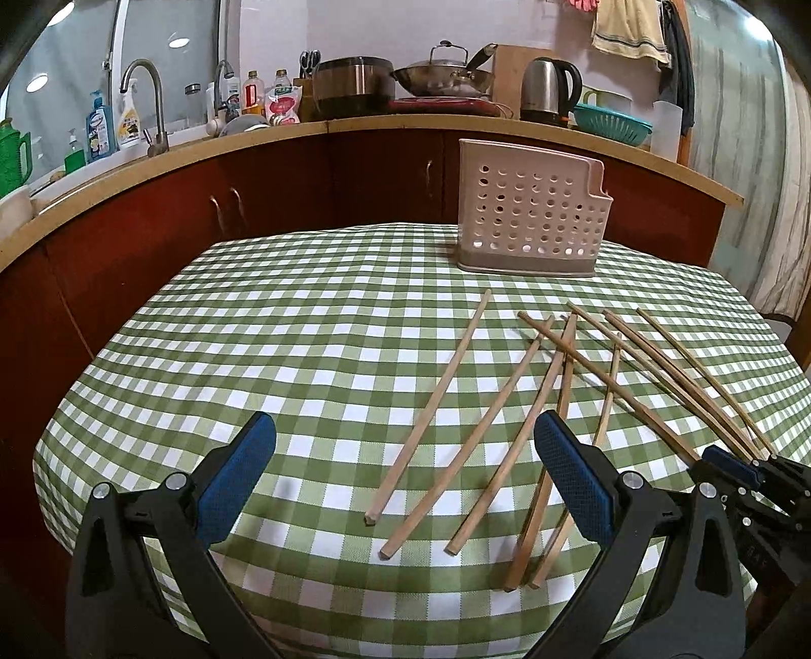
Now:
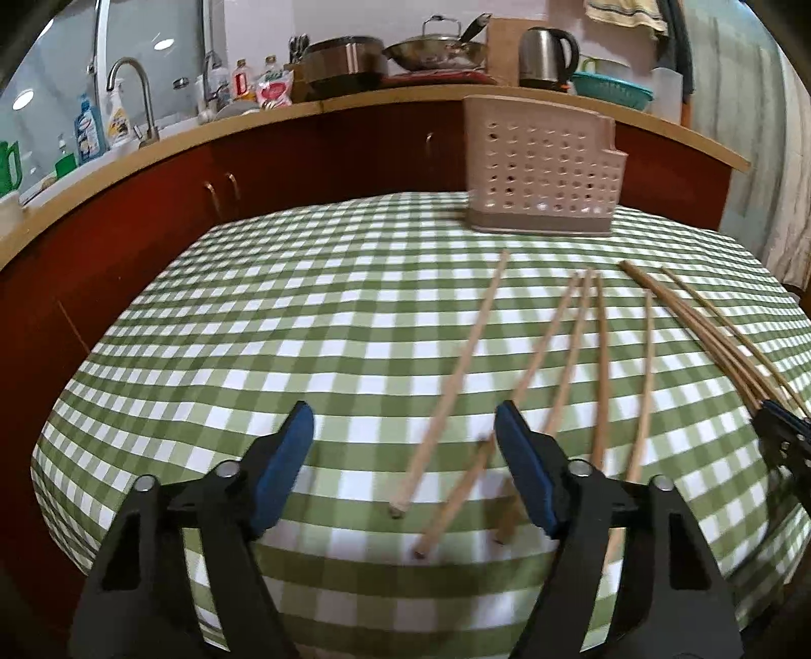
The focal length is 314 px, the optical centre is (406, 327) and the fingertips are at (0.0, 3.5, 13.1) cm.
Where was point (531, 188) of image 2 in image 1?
[518, 231]
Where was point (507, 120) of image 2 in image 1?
[498, 165]
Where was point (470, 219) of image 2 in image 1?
[458, 256]
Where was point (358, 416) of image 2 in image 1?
[342, 439]
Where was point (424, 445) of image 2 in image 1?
[395, 467]
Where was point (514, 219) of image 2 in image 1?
[499, 259]
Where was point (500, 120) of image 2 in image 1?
[491, 165]
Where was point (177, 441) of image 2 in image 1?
[184, 450]
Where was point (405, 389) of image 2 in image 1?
[384, 418]
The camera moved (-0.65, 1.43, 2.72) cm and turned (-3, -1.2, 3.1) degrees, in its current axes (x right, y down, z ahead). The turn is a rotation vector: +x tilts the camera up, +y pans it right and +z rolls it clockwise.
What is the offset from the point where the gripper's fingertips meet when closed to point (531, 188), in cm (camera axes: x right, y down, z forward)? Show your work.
In image 1: (518, 231)
Lens distortion: too large to triangulate
Estimated depth ≈ 27.9 cm
Right of the camera ≈ 12.8 cm
Down from the camera ≈ -14.2 cm
Offset = (right, down, depth) - fingertips = (12.8, -14.2, 27.9) - (0.0, 3.5, 13.1) = (12.8, -17.7, 14.8) cm
Between the fingers? no
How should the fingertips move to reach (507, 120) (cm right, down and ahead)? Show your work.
In image 1: (498, 165)
Lens distortion: too large to triangulate
Estimated depth ≈ 23.6 cm
Right of the camera ≈ 9.4 cm
Down from the camera ≈ -19.4 cm
Offset = (right, down, depth) - fingertips = (9.4, -19.4, 23.6) - (0.0, 3.5, 13.1) = (9.4, -22.9, 10.5) cm
Between the fingers? no
